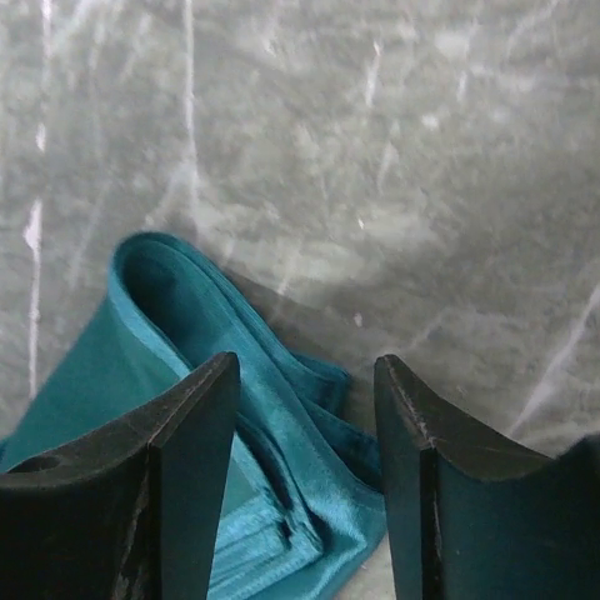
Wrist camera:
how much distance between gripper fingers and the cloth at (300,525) 0.053 meters
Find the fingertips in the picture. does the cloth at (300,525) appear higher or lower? lower
